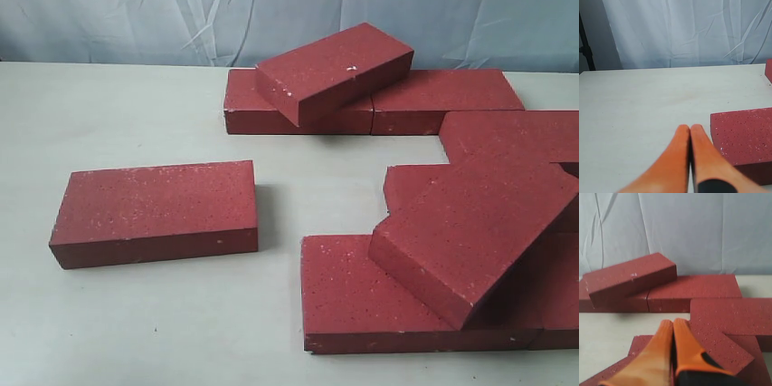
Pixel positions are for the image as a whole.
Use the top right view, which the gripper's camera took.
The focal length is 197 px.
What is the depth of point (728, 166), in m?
0.073
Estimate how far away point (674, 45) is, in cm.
72.3
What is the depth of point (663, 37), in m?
0.711
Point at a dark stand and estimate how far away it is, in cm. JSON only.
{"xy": [587, 50], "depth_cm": 73.5}
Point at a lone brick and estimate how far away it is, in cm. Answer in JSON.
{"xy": [769, 136], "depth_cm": 30.6}
